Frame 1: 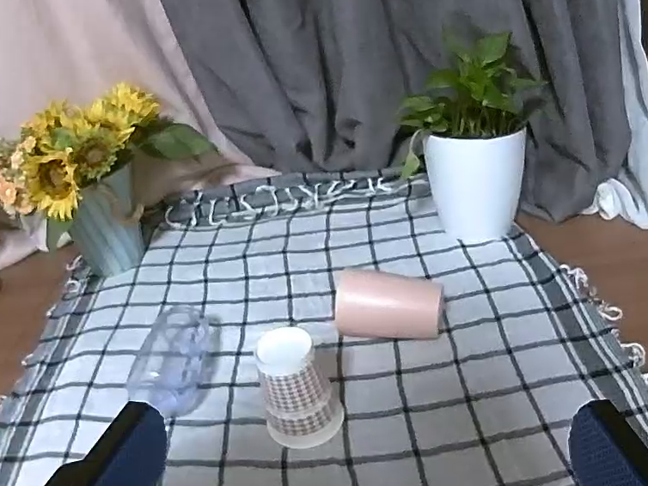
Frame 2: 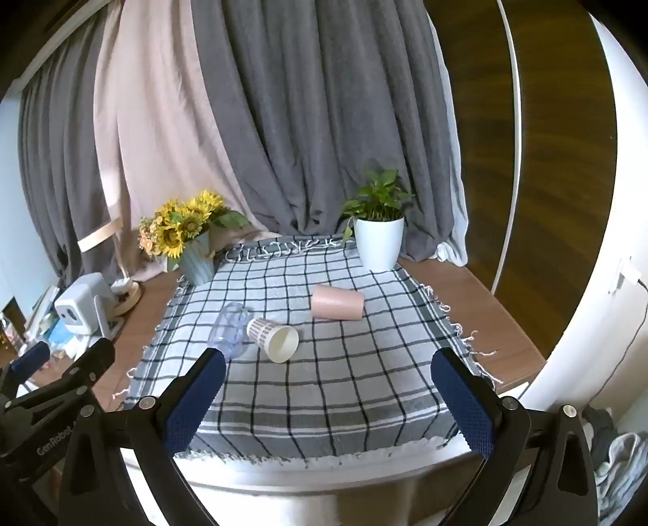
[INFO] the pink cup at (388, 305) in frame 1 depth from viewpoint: 535 mm
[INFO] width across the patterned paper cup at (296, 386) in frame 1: 58 mm
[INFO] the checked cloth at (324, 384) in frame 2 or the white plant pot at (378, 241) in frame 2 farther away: the white plant pot
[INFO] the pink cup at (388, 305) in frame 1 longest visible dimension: 109 mm
